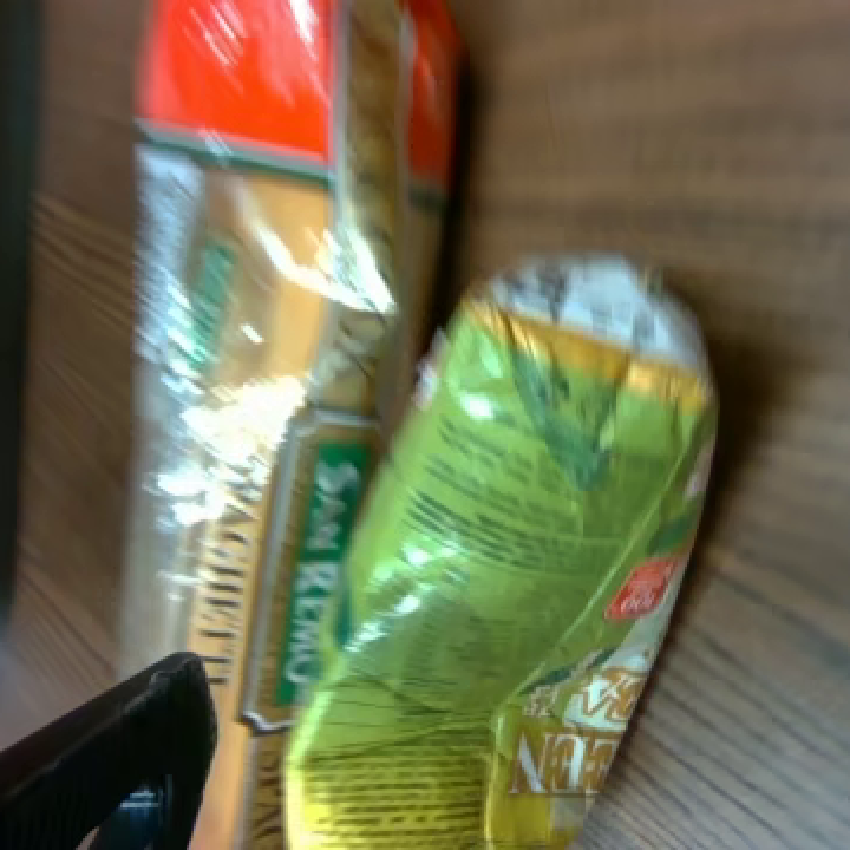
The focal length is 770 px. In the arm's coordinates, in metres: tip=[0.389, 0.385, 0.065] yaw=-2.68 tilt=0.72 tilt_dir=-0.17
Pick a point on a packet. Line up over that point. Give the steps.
Packet: at (522, 544)
Where the gripper would land: (743, 589)
Gap right in the image ≈ -0.017 m
Gap up in the image ≈ 0.014 m
Image right, in the arm's axes = (cos(yaw), sin(yaw)) = (cos(-2.68), sin(-2.68)) = (-0.895, -0.445)
Image up, in the arm's axes = (-sin(yaw), cos(yaw)) = (0.445, -0.895)
Move = gap right * image right + gap up * image up = -0.017 * (-0.895, -0.445) + 0.014 * (0.445, -0.895) = (0.021, -0.005) m
Goal = tip + move = (0.389, 0.385) + (0.021, -0.005) = (0.410, 0.380) m
Distance to move = sqrt(0.021^2 + (-0.005)^2) = 0.022 m
Lined up to begin with (within 0.02 m)? 0.022 >= 0.02, so no
